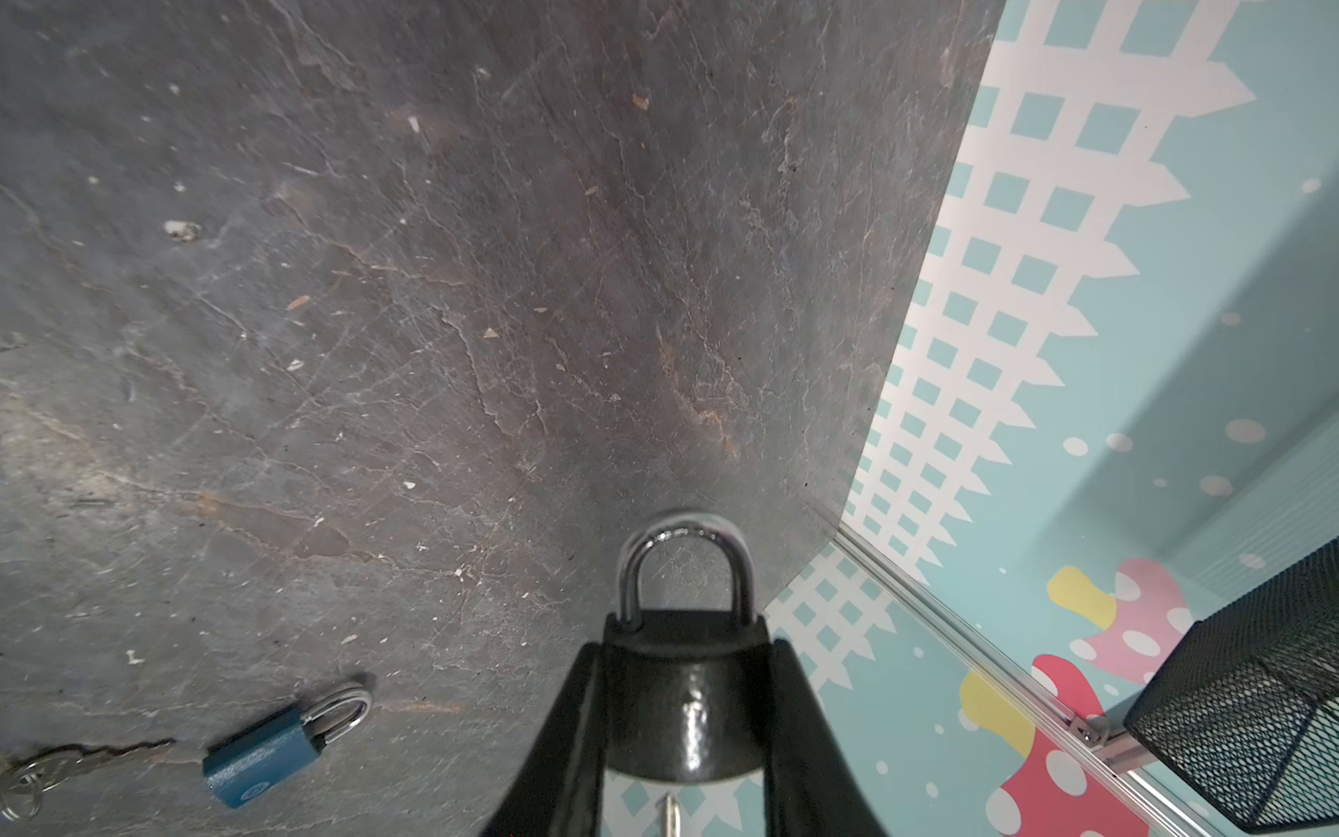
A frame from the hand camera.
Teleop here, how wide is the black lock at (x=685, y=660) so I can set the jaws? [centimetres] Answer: roughly 3.1 centimetres
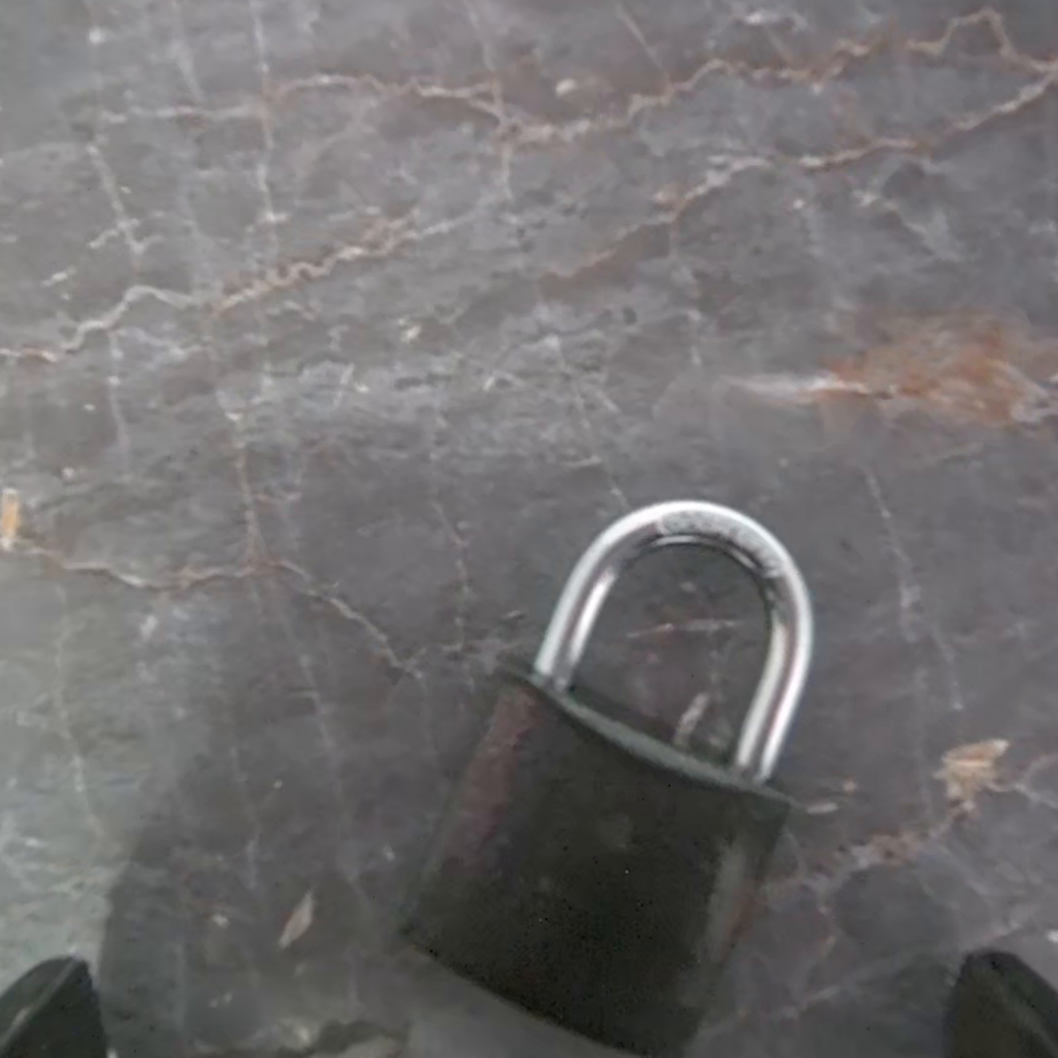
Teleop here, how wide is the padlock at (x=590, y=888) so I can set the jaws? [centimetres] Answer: roughly 3.1 centimetres
